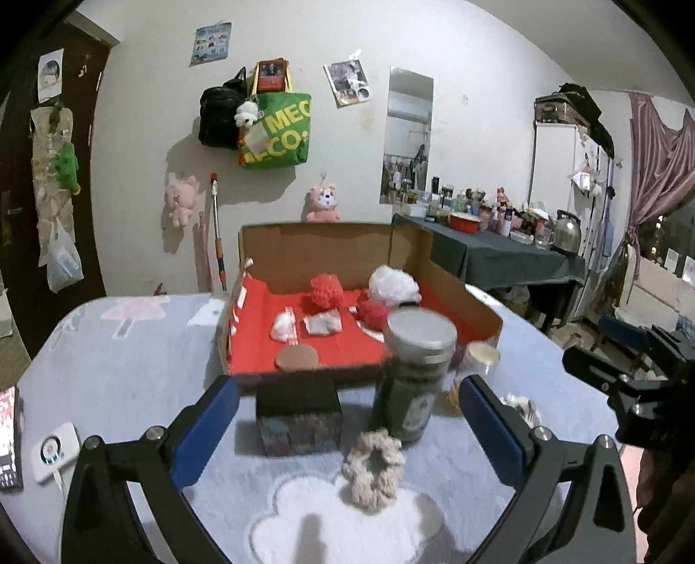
> Distance of the green jar at (412, 373) from the lens?
approximately 7.3 in
> Need to know if the beige scrunchie at (373, 470) is further from the camera than the cardboard box at (330, 256).
nope
> Judging from the image, how far is the green jar at (412, 373) from the cardboard box at (330, 256)?
approximately 13.6 in
> Which is at less depth: the pale tablecloth at (130, 368) or the surface at (492, 257)?
the pale tablecloth at (130, 368)
> I need to know if the small dark box at (299, 418) is closer than 9 in to the camera.
yep
> Estimate how far from the lens the surface at (322, 303) is.
approximately 16.7 in
